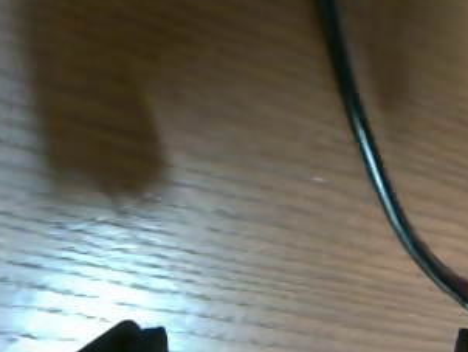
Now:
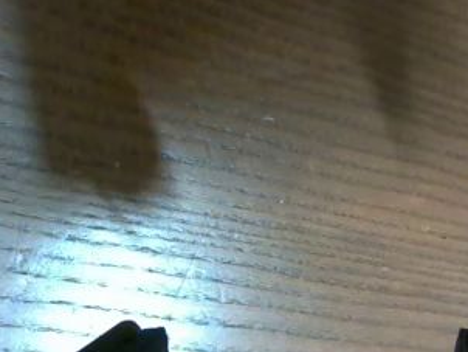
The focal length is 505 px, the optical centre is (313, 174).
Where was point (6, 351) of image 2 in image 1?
out of view
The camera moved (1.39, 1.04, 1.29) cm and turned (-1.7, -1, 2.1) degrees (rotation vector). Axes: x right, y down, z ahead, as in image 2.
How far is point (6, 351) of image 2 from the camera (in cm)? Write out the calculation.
Match in image 1: out of view, so can't triangulate
Estimated depth ≈ 12.0 cm
